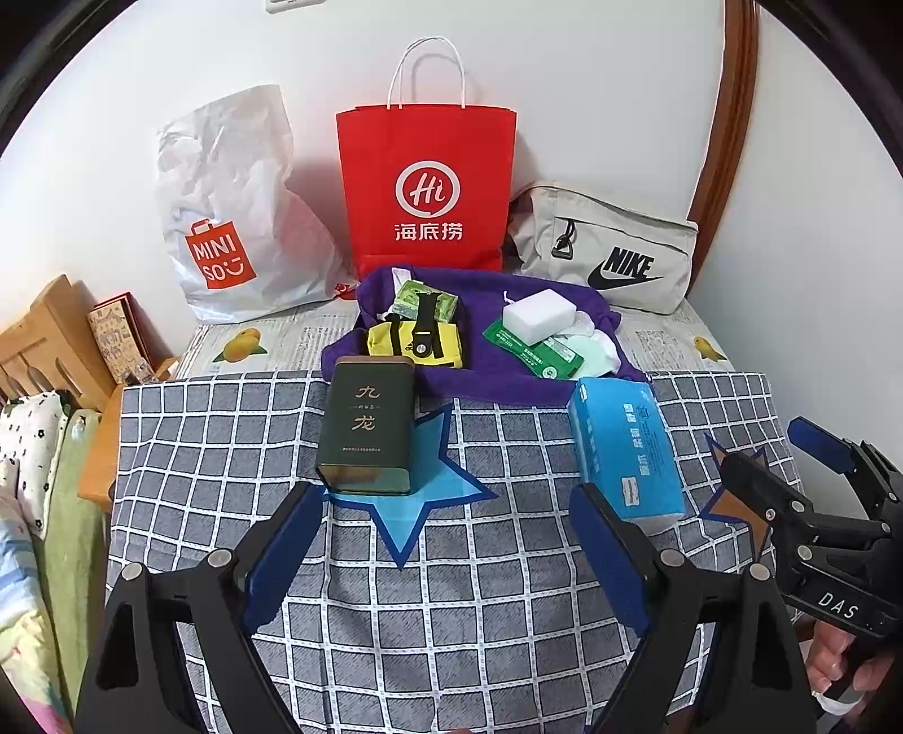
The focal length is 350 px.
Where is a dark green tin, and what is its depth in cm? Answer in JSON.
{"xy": [367, 429], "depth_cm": 28.1}
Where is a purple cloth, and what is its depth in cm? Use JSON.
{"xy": [508, 384], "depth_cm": 35.9}
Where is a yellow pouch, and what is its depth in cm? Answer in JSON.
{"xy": [415, 345], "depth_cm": 39.6}
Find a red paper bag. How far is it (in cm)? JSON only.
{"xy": [426, 187], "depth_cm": 40.1}
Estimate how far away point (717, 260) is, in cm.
55.7
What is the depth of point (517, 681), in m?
0.203
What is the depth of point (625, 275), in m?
0.471
